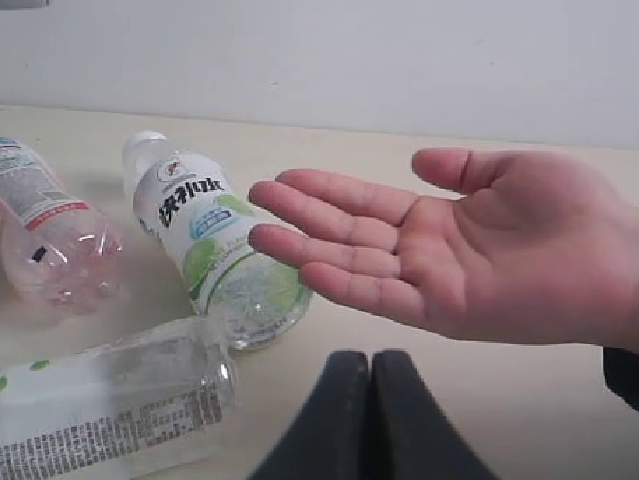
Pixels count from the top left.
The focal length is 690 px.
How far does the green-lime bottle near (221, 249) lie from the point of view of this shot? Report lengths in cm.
roughly 39.0 centimeters
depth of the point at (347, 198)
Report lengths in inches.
roughly 11.3 inches
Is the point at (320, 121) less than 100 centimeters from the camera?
yes
